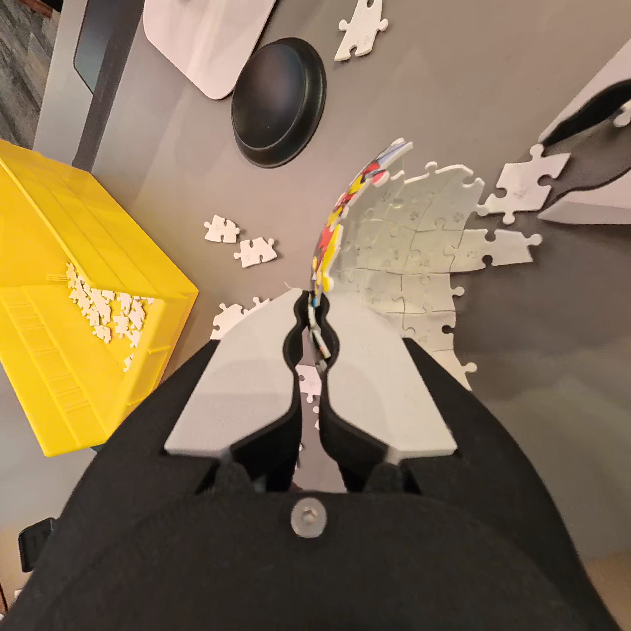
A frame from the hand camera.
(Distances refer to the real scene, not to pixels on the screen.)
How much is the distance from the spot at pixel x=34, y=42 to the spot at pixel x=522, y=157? 3.082 meters
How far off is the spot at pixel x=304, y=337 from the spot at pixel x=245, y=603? 0.206 meters
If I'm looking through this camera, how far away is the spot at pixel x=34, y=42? 1.862 meters
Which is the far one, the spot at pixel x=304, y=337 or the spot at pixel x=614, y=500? the spot at pixel x=304, y=337
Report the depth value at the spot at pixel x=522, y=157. 0.159 meters
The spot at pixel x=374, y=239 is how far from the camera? 0.169 meters
